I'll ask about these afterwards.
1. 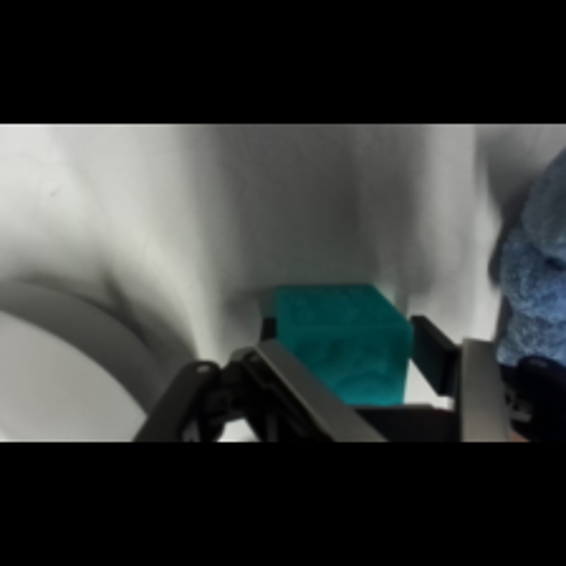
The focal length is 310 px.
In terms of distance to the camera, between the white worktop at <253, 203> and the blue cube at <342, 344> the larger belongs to the white worktop.
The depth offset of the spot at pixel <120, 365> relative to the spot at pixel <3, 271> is -38 mm.
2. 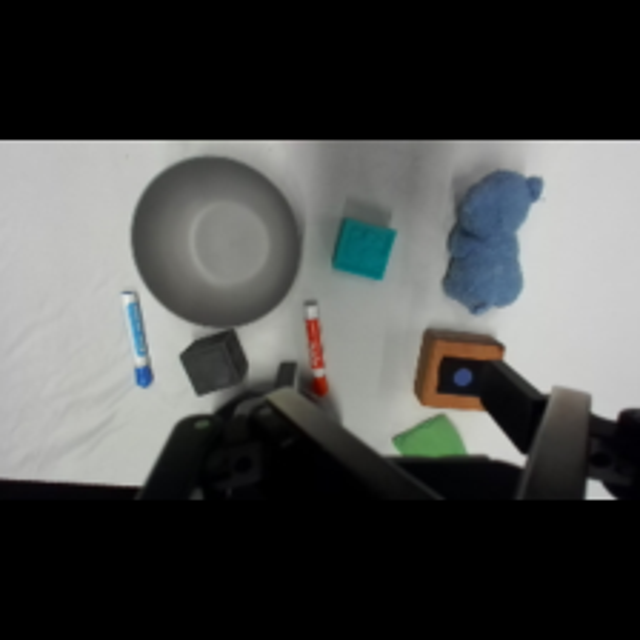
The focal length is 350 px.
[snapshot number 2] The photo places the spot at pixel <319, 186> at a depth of 398 mm.
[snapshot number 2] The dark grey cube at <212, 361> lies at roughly 397 mm from the camera.
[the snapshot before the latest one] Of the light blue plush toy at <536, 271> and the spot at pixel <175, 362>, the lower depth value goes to the light blue plush toy at <536, 271>.
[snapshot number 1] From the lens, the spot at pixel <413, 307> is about 171 mm away.
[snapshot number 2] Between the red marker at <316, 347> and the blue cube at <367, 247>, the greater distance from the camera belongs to the red marker.
